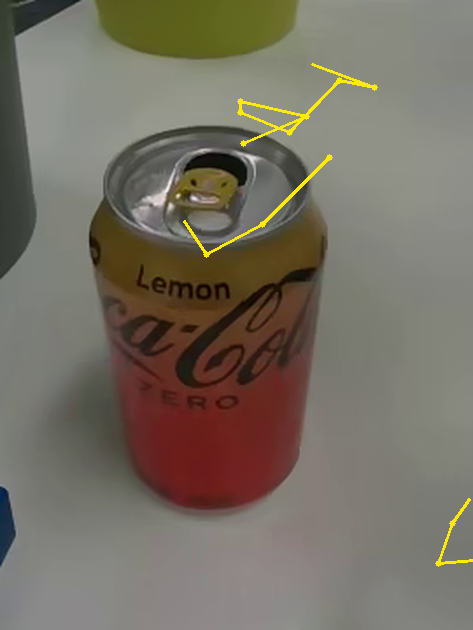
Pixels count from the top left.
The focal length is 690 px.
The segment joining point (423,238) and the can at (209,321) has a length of 0.22 meters.
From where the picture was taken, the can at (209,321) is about 0.18 meters away.
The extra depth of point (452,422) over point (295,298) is 0.10 meters.
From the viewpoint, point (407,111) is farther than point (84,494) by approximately 0.20 meters.
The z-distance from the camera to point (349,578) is 0.24 meters.
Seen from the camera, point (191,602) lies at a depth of 0.23 meters.
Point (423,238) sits 0.36 meters from the camera.
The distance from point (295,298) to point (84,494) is 0.13 meters.
